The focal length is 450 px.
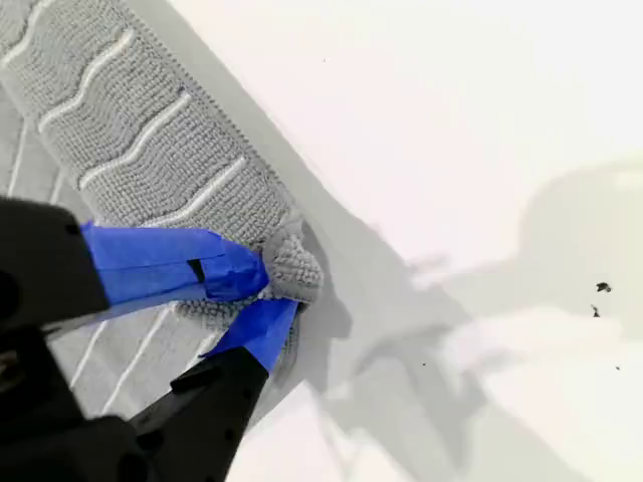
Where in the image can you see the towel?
[132,132]

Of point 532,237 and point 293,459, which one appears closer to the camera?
point 532,237

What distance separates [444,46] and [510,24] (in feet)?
0.06

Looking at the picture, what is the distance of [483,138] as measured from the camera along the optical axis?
0.13 metres

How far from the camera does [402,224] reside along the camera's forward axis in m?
0.15

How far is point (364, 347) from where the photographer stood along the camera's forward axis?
17.2 centimetres

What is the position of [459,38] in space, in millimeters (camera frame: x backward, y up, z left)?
(-121, 54, -36)

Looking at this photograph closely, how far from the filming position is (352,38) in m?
0.13

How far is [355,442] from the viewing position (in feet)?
0.63

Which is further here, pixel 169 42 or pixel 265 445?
pixel 265 445

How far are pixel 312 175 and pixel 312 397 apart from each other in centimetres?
9.6

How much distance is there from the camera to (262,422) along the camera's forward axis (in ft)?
0.66

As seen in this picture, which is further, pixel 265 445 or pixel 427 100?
pixel 265 445

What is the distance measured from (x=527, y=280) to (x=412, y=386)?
0.198 ft

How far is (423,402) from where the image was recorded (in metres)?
0.17

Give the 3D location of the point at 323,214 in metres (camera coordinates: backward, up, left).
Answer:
(-0.153, 0.009, 0.001)

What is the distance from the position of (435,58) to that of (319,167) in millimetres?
46

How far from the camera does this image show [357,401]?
0.18m
